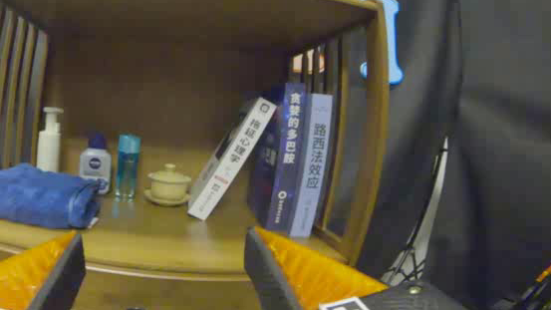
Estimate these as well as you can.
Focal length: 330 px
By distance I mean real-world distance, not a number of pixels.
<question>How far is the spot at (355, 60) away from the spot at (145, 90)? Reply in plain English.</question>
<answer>That's roughly 0.551 m.</answer>
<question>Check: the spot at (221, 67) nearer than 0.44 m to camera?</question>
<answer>Nope</answer>
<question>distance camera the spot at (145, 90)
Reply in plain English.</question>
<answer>It's 0.630 m away.</answer>
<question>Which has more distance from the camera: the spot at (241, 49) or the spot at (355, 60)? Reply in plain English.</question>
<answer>That's the spot at (355, 60).</answer>
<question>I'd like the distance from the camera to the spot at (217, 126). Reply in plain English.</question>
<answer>Estimated at 0.692 m.</answer>
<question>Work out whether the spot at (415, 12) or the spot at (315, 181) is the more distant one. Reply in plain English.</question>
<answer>It would be the spot at (415, 12).</answer>
